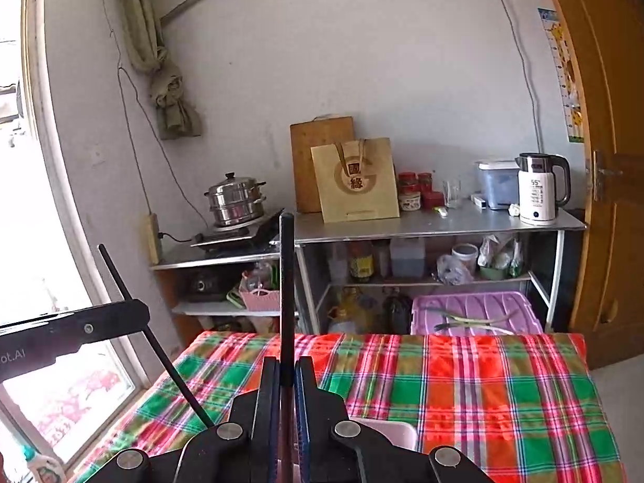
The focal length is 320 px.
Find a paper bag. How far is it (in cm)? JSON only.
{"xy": [353, 172], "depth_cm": 117.3}
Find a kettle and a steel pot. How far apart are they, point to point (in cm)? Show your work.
Kettle: pixel (539, 200), depth ~ 79.0 cm
Steel pot: pixel (234, 198), depth ~ 135.6 cm
Gap in the image plane ~ 106.9 cm
Depth gap = 135.6 - 79.0 = 56.6 cm
Total distance = sqrt(gap in the image plane**2 + depth gap**2) = sqrt(106.9**2 + 56.6**2) = 121.0 cm
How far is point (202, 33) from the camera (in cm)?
130.5
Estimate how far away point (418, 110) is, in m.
1.190
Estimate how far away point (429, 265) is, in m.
1.396
